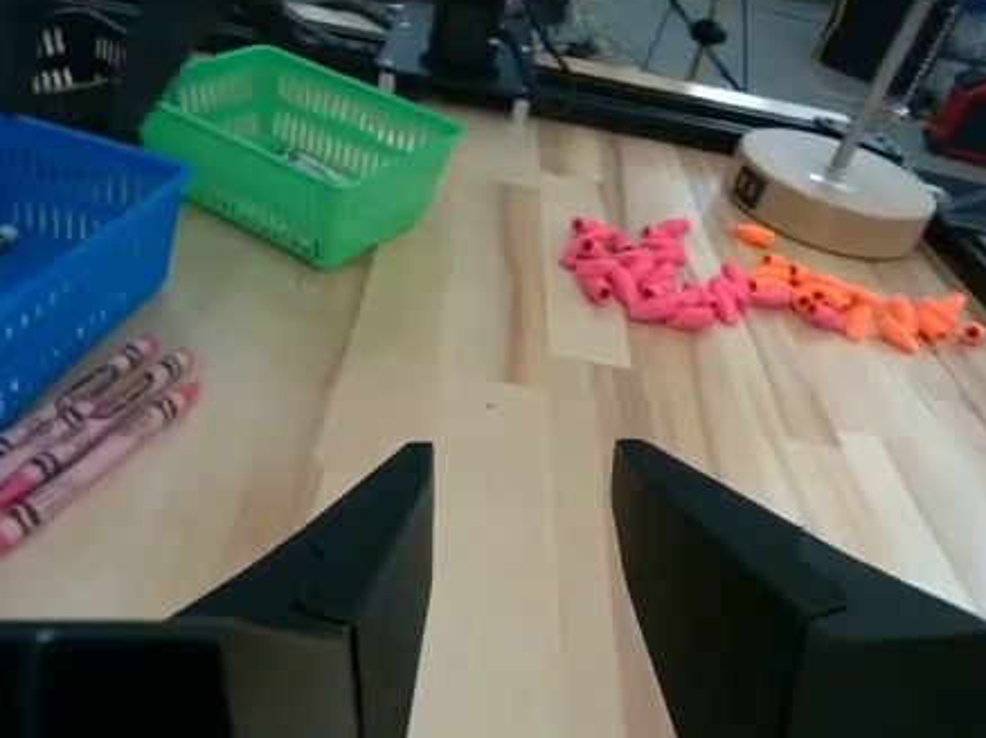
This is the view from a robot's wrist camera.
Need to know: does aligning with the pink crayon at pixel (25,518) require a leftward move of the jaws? Yes.
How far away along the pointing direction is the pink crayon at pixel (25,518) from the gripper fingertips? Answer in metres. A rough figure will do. Approx. 0.10 metres.
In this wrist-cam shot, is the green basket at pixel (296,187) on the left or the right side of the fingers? Left.
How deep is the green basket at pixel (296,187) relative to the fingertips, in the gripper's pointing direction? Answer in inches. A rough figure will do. Approx. 10 inches.
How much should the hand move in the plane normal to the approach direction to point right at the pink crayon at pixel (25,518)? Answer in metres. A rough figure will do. Left by 0.15 metres, then down by 0.08 metres.
